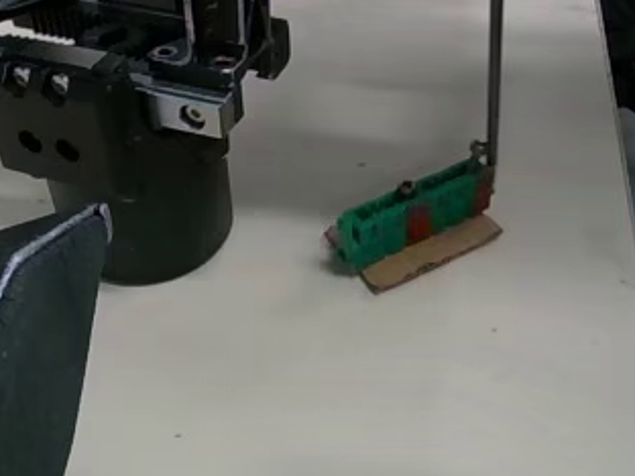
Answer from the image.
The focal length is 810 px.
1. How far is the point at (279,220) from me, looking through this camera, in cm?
Depth: 22.9 centimeters.
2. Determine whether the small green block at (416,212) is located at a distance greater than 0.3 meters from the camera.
no
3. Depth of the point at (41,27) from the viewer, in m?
0.202 meters, roughly.
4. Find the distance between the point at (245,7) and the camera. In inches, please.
Estimated at 6.5 inches.
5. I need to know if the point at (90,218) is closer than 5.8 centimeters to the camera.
no
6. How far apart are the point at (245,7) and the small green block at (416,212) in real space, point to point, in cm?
Roughly 7.4 centimeters.
